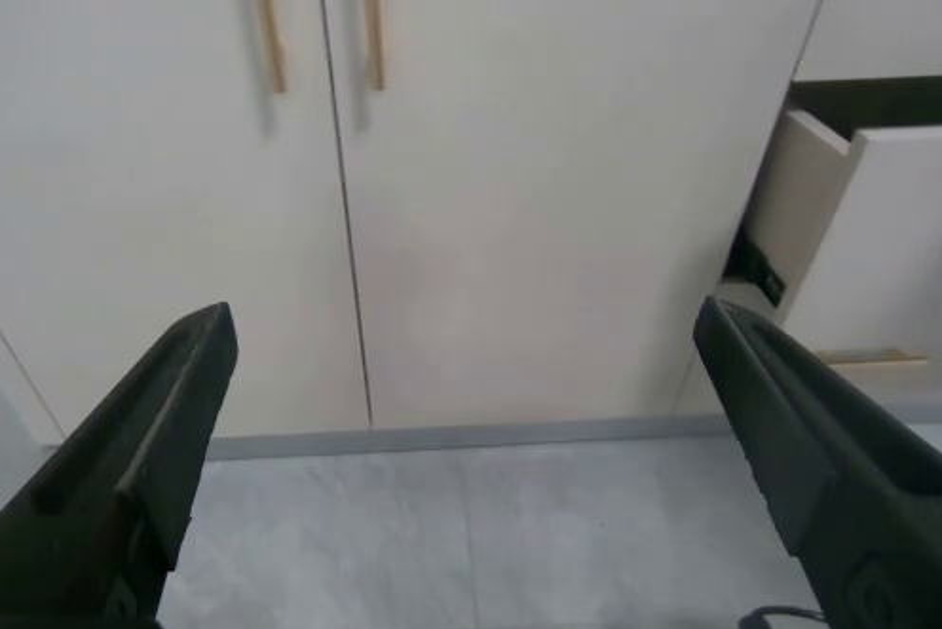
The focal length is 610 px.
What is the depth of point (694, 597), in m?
0.786
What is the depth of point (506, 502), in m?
0.884
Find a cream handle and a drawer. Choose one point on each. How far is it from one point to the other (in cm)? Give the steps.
Cream handle: pixel (276, 50), depth ≈ 48.1 cm
Drawer: pixel (891, 206), depth ≈ 53.2 cm
Offset across the image ≈ 54.0 cm
Depth offset = 53.2 - 48.1 = 5.1 cm
Distance = √(offset across the image² + depth offset²) = √(54.0² + 5.1²) = 54.2 cm
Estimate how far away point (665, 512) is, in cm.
86.9
